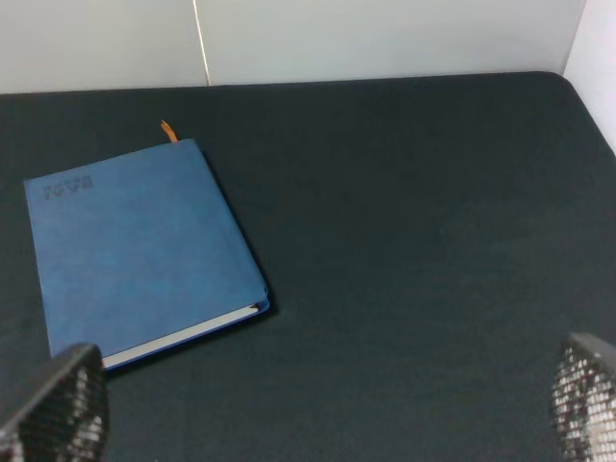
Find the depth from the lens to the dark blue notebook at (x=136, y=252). roughly 0.461 meters
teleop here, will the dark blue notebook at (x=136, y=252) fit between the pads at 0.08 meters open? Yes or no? no
